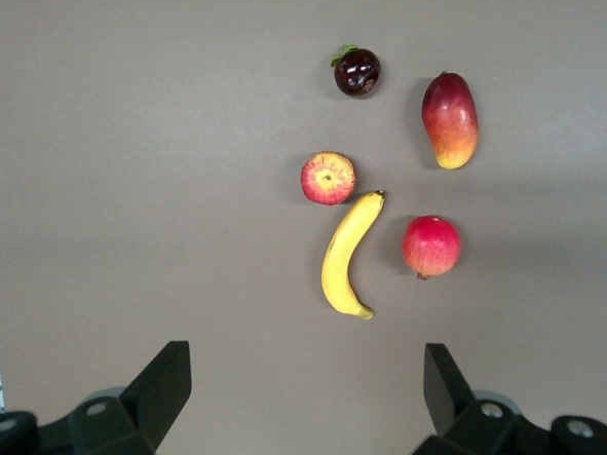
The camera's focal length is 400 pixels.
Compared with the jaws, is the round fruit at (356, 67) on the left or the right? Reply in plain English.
The round fruit at (356, 67) lies to the gripper's right.

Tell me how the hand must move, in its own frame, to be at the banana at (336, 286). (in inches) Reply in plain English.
The hand-frame displacement from the fingertips to the banana at (336, 286) is 0.6 inches to the right, 3.0 inches down and 15.7 inches forward.

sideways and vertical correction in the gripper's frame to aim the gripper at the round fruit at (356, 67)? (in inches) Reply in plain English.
In the gripper frame, pointing the fingers straight at the round fruit at (356, 67) calls for a shift of 1.6 inches to the right and 8.5 inches up.

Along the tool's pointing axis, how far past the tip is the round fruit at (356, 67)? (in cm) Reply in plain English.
Projected onto the approach axis, the distance from the fingertips to the round fruit at (356, 67) comes to 36.0 centimeters.

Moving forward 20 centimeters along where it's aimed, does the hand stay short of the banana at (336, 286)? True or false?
True.

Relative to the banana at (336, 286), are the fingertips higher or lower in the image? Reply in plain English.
In the image, the fingertips appear lower than the banana at (336, 286).

